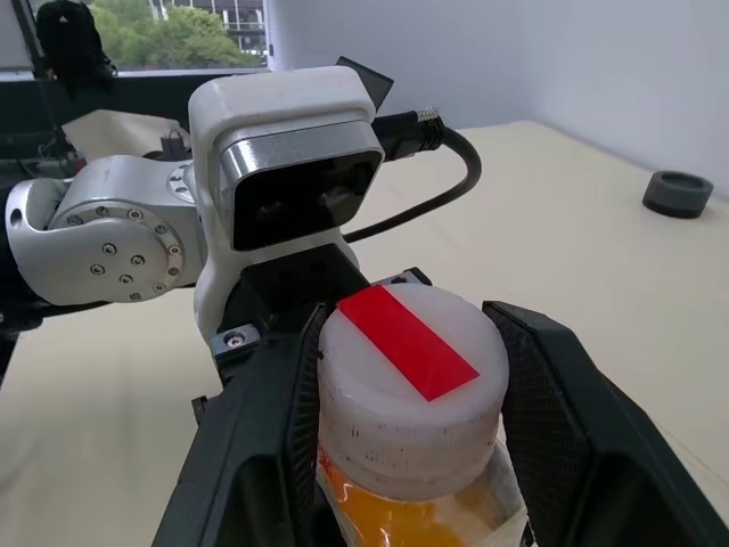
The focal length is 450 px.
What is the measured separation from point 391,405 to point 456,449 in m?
0.014

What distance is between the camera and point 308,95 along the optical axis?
4.77 inches

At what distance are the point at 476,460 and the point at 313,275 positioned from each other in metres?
0.090

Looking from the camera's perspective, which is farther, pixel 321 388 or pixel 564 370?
pixel 321 388

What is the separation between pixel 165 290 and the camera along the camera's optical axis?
224 mm

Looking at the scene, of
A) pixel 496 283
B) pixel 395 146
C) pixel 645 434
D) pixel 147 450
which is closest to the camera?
pixel 645 434

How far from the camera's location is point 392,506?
0.093 meters

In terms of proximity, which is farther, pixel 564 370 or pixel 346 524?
pixel 346 524

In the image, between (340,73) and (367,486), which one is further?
(340,73)

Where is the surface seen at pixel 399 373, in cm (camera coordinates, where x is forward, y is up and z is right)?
(8.7, -1.9, 0.8)

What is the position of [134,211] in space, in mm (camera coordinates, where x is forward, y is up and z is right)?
(196, 28, -99)

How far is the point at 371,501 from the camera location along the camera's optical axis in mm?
94

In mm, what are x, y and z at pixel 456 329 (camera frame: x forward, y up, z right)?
(94, -12, 20)

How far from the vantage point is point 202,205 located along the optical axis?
14.8 cm

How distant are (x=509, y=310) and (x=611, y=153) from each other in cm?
76.1

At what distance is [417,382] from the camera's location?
8.5cm

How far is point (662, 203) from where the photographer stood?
1.754ft

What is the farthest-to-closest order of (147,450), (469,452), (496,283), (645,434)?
(496,283), (147,450), (469,452), (645,434)

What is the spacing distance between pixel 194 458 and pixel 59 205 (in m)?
0.192

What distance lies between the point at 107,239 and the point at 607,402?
20.1cm

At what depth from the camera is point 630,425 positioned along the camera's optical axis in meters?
0.062

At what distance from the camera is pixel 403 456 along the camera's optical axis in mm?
82
